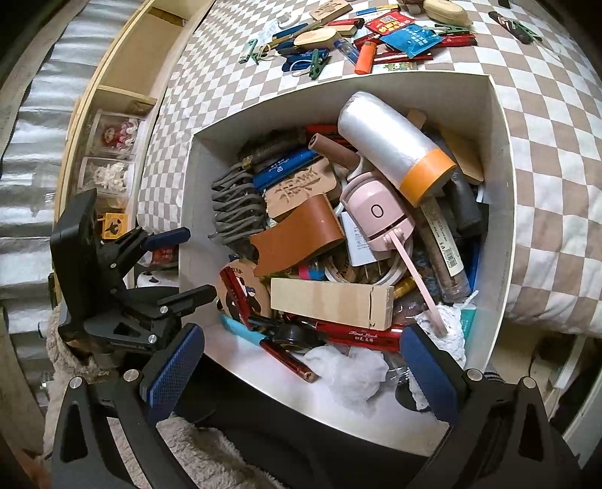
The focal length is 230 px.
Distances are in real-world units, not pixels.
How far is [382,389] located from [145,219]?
0.692 m

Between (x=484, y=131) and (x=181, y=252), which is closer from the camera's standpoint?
(x=484, y=131)

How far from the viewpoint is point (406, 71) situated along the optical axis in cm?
10.2

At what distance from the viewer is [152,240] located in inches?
8.52

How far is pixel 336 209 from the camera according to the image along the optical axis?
8.03 inches

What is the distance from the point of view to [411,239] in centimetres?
17.0

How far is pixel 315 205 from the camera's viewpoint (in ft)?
0.634

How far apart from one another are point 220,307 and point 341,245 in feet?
0.657

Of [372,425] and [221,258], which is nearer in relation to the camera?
[372,425]

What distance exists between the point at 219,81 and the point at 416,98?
0.494 metres

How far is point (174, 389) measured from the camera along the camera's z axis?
0.237ft

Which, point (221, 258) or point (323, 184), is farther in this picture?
point (221, 258)

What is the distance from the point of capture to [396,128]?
11.9cm

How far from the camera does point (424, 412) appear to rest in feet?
0.495

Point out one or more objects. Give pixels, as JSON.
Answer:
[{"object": "blue packet", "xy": [409, 39]}, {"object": "orange lighter", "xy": [365, 56]}]

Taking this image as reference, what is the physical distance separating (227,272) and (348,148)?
0.644 feet

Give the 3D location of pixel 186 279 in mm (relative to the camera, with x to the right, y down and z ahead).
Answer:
(-147, 25, 265)

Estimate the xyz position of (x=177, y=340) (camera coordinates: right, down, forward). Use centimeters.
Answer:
(-5.6, 3.6, 8.9)
